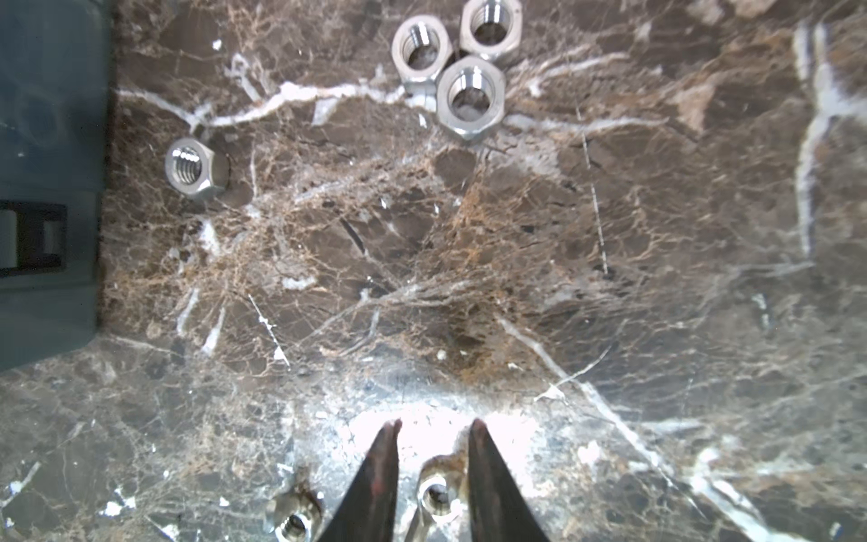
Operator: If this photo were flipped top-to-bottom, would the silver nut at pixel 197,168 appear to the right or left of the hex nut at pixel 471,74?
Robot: left
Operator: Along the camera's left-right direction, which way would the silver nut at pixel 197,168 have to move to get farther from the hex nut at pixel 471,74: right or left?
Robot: left
